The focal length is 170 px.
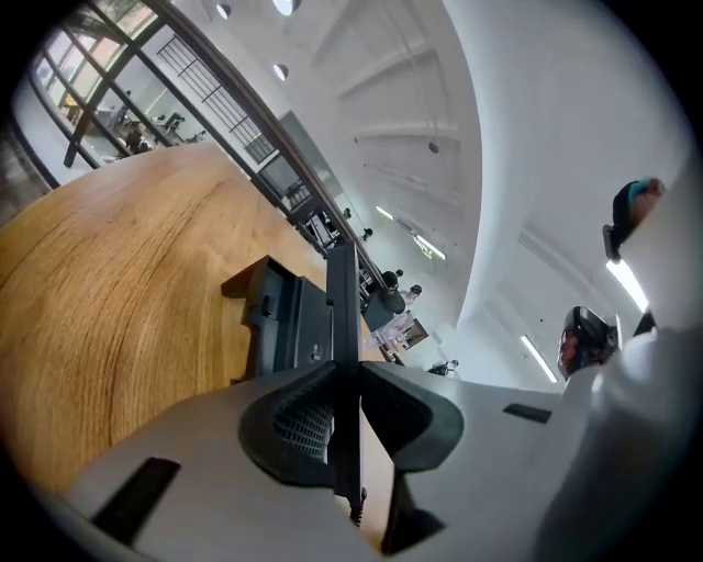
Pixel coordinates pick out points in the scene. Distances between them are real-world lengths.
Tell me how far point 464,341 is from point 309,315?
520.5 centimetres

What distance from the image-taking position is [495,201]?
1.26 metres

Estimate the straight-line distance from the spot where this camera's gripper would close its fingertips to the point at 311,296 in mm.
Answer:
92

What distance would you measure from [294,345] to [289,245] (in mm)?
457

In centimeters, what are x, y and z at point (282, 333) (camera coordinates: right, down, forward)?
(-5.8, 4.5, 13.7)

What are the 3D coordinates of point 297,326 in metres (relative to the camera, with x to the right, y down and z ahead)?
(-0.047, 0.040, 0.145)

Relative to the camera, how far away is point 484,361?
11.314ft

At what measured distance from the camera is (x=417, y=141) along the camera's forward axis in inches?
106.13

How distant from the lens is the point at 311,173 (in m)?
0.70

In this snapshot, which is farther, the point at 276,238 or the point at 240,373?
the point at 276,238

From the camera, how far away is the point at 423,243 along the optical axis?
4534mm

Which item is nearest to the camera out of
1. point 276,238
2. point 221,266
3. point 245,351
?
point 245,351

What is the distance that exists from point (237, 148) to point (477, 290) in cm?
735.3

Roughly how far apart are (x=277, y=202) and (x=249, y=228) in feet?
1.70

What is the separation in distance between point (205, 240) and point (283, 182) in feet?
21.81

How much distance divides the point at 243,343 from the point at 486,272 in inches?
130.95

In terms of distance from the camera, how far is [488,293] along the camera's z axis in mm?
3368

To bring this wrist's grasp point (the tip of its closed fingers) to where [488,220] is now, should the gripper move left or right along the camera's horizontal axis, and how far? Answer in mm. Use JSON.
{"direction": "right", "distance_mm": 1458}

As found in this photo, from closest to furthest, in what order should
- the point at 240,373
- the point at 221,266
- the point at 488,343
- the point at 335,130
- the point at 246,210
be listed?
1. the point at 240,373
2. the point at 221,266
3. the point at 246,210
4. the point at 488,343
5. the point at 335,130

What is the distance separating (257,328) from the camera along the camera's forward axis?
11.9 cm

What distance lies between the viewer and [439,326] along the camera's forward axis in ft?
14.34

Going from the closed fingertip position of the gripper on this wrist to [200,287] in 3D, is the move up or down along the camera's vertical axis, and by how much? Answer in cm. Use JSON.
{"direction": "up", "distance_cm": 4.8}

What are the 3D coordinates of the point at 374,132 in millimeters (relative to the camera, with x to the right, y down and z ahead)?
(685, -4169, 3631)

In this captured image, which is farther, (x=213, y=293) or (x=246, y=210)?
(x=246, y=210)

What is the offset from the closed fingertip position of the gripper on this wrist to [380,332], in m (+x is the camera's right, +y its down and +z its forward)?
(0.117, 0.144, 0.528)

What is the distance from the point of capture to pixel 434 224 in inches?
166.32
